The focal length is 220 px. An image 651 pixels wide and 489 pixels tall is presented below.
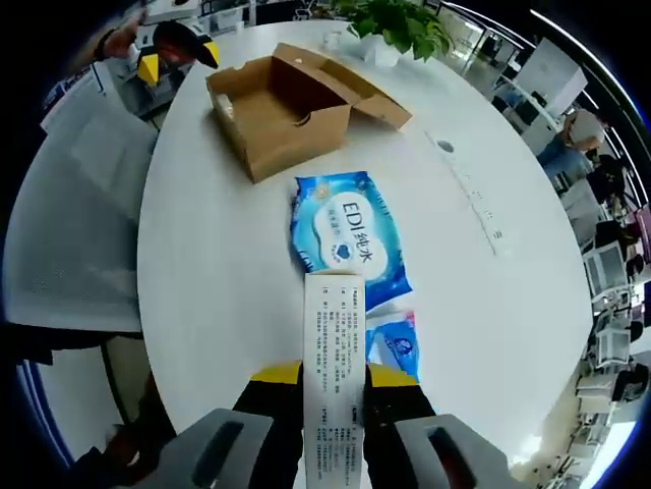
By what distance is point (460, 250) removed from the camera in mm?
295

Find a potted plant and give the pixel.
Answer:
[399,25]

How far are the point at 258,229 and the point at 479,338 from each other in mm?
353

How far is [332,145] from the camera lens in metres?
0.300

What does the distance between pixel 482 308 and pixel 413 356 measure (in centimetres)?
17.5

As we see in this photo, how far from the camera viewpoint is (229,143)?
304 mm

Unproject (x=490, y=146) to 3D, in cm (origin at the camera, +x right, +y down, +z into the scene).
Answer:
(43.5, -32.4, 41.7)

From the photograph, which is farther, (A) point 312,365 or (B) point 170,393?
(B) point 170,393

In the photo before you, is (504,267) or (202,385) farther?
(504,267)

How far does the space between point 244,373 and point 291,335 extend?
0.074 m

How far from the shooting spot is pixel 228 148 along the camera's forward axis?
299mm

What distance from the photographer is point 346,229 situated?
24.2 centimetres

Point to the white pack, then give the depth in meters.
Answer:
(334, 382), 0.081 meters

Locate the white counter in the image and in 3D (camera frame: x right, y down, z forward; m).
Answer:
(234,265), at (-0.123, 0.004, 0.246)

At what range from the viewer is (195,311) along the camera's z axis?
0.731ft

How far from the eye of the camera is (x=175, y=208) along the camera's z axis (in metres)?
0.257

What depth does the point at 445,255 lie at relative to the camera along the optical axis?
0.944 ft

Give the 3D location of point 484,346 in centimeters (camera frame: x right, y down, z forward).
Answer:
(23.1, 13.0, 25.5)

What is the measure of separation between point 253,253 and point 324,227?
94mm

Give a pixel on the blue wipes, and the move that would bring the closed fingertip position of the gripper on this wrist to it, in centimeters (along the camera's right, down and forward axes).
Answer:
[350,237], offset (0.7, -8.3, 11.2)

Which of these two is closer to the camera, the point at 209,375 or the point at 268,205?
the point at 209,375
